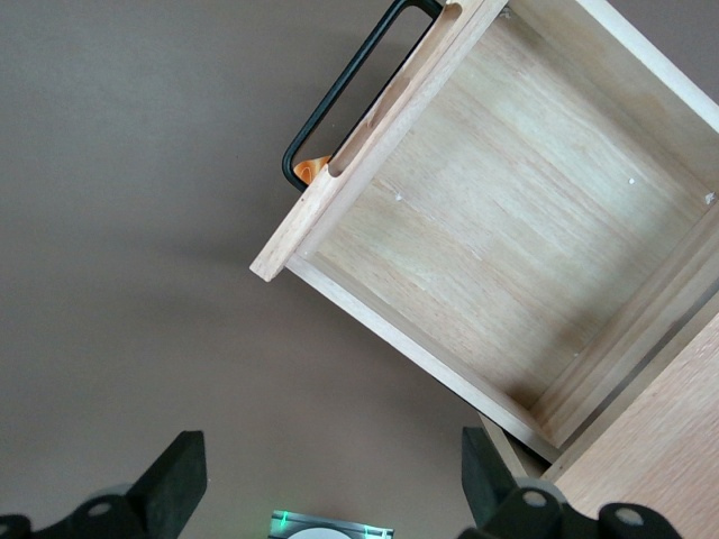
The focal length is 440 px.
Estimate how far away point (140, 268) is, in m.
0.60
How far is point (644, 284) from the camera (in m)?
0.40
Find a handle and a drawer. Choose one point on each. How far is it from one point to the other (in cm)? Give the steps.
Handle: pixel (335, 90), depth: about 31.9 cm
Drawer: pixel (512, 218), depth: about 39.1 cm
Gap in the image plane: about 17.7 cm
Depth gap = 39.1 - 31.9 = 7.2 cm
Total distance = sqrt(gap in the image plane^2 + depth gap^2) = sqrt(17.7^2 + 7.2^2) = 19.1 cm
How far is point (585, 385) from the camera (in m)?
0.36
